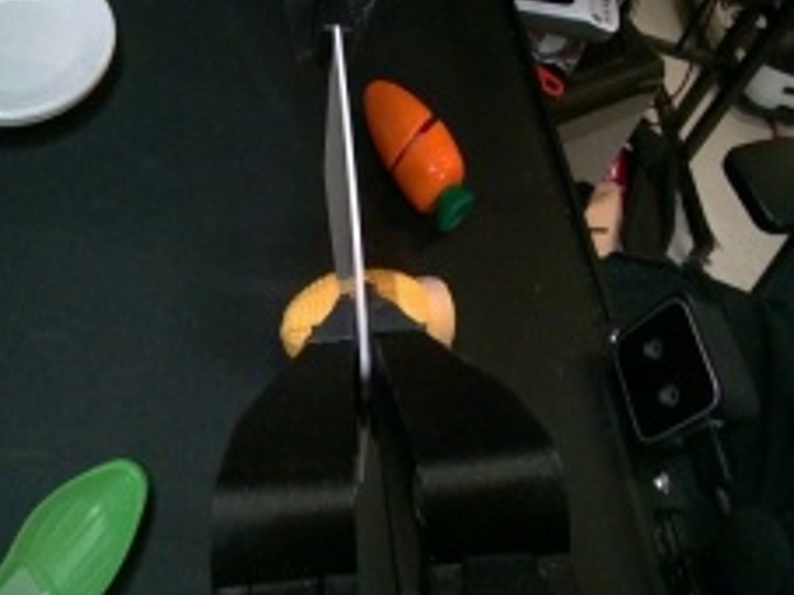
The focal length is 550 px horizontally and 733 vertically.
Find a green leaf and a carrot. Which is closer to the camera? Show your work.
Green leaf: pixel (68, 551), depth ≈ 19.4 cm
Carrot: pixel (421, 148), depth ≈ 30.2 cm
Comparison: 19.4 < 30.2
Closer to the camera: green leaf
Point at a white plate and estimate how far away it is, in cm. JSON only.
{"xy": [12, 40], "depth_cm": 30.7}
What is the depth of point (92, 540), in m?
0.20
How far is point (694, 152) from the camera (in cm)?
176.3
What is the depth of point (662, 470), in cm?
27.4
